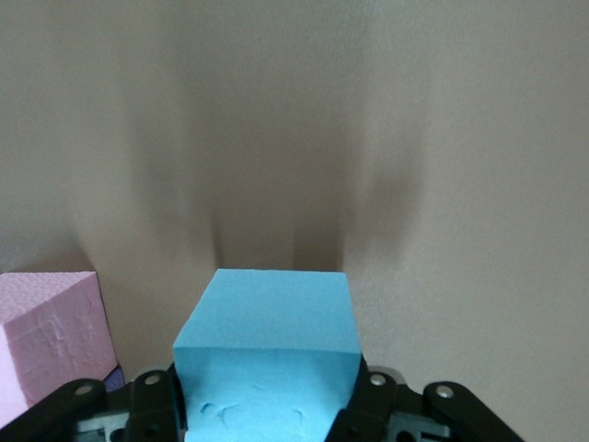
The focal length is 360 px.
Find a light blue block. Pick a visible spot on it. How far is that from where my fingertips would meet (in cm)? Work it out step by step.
Where the fingertips would meet: pixel (275, 359), depth ≈ 16.4 cm
Light blue block: pixel (267, 347), depth ≈ 11.2 cm
Ahead = object depth − fingertip depth = 11.2 − 16.4 = -5.2 cm
Right of the fingertips ≈ 0.1 cm
Down from the fingertips ≈ -2.4 cm
Distance = √(ahead² + right² + down²) = √((-5.2)² + 0.1² + (-2.4)²) = 5.7 cm
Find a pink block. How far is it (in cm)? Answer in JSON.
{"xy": [56, 343], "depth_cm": 17.5}
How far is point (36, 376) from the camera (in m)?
0.16
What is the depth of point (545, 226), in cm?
16.9
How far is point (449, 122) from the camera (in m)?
0.16
